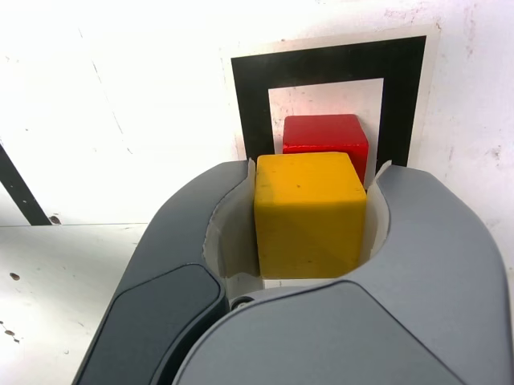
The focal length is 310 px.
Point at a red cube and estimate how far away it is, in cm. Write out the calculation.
Position in the image: (315, 132)
Edge pixels: (283, 140), (368, 149)
Apparent size = sqrt((368 - 283)**2 + (149 - 140)**2) = 85 px
Actual size ~ 4.0 cm
Distance = focal length * actual size / apparent size = 310 * 4.0 / 85 = 14.6 cm
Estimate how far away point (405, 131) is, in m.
0.179
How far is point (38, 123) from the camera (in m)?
0.203
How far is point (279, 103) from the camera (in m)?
0.178
